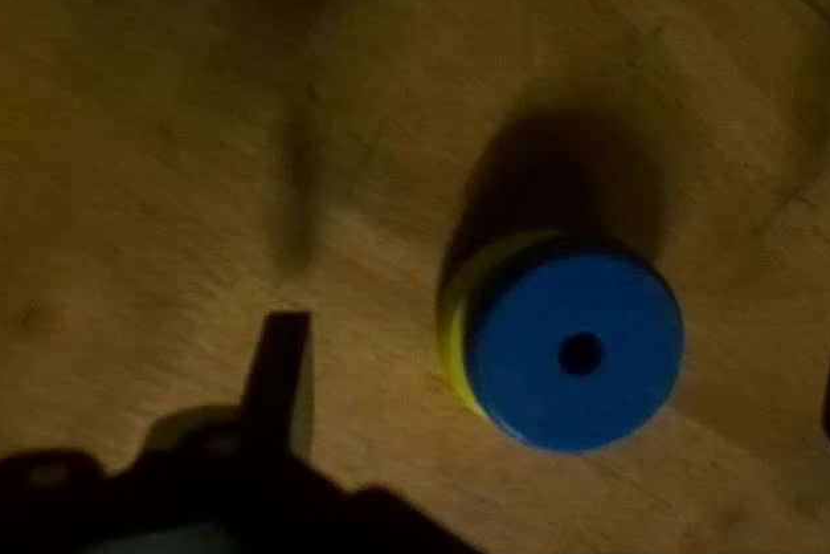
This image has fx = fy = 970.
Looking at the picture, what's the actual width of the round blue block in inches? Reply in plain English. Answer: The breadth of the round blue block is about 1.4in.
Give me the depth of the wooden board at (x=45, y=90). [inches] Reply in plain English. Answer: From the look of it, the wooden board at (x=45, y=90) is 6.3in from the camera.
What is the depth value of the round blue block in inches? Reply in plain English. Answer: The camera is separated from the round blue block by 6.1in.
